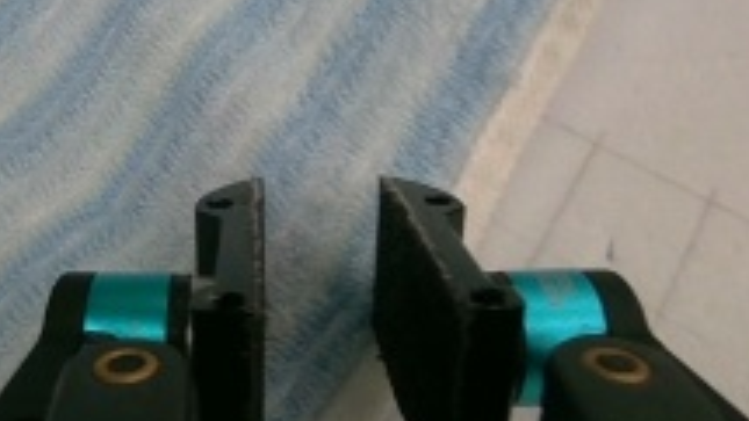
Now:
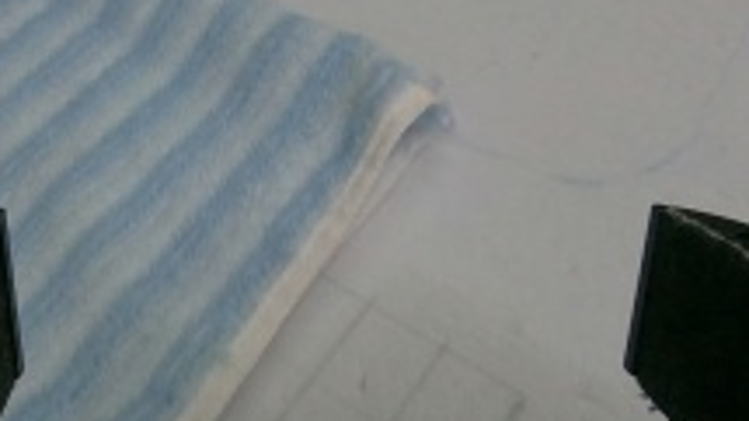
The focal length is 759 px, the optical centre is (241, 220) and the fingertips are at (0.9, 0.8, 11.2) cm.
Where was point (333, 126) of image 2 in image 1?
out of view
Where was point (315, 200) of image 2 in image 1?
[523, 3]
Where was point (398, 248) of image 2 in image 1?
[621, 70]
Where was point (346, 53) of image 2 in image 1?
out of view
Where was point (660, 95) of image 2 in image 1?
out of view
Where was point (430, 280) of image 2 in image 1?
[678, 111]
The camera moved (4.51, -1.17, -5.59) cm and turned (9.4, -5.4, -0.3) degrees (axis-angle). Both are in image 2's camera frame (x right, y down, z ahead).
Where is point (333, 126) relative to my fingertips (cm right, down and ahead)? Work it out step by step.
In image 1: out of view, so can't triangulate
Estimated depth ≈ 21.3 cm
Right of the camera = (x - centre x) * depth / focal length = (333 - 241) * 21.3 / 759 = 2.6 cm
Down from the camera = (y - centre y) * depth / focal length = (126 - 220) * 21.3 / 759 = -2.6 cm
Offset = (right, down, depth) - fingertips = (2.6, -2.6, 21.3) - (0.9, 0.8, 11.2) = (1.7, -3.4, 10.1) cm
Between the fingers? no
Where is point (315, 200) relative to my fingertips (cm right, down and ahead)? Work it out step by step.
In image 1: (523, 3)
Lens distortion: small
With the camera's turn undone = (523, 3) rotated by (-9.4, 5.4, 0.3) degrees = (598, 129)
Shift in x = 598 - 315 = 283 px
Pixels from centre = 598 - 241 = 357 px
Depth = (focal length * move right - pixels from centre * move ahead) / shift = (759 * 4.51 - 357 * (-5.59)) / 283 = (3423.09 - (-1995.63)) / 283 = 5418.72 / 283 = 19.1 cm
Right of the camera = (x - centre x) * depth / focal length = (315 - 241) * 19.1 / 759 = 1.9 cm
Down from the camera = (y - centre y) * depth / focal length = (200 - 220) * 19.1 / 759 = -0.5 cm
Offset = (right, down, depth) - fingertips = (1.9, -0.5, 19.1) - (0.9, 0.8, 11.2) = (1.0, -1.3, 7.9) cm
Between the fingers? no
